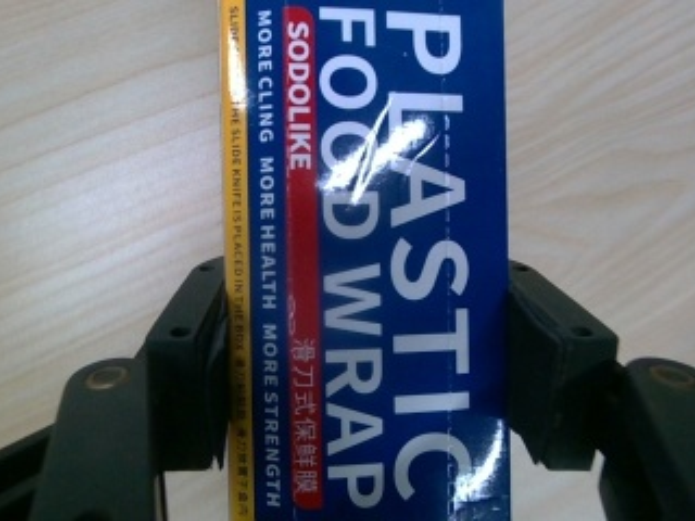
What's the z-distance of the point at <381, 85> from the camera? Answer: 84mm
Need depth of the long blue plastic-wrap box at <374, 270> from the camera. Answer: 84mm
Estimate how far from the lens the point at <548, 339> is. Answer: 77mm
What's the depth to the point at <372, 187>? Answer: 84mm
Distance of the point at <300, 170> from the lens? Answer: 82mm
